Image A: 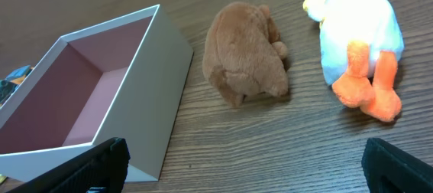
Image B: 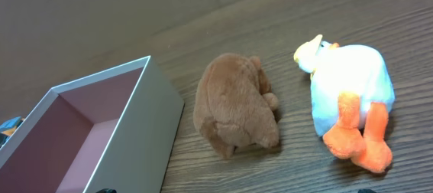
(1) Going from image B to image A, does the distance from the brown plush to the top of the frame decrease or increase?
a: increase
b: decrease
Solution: b
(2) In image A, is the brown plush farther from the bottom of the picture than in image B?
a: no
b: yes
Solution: b
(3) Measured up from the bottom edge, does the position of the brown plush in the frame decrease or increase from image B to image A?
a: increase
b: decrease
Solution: a
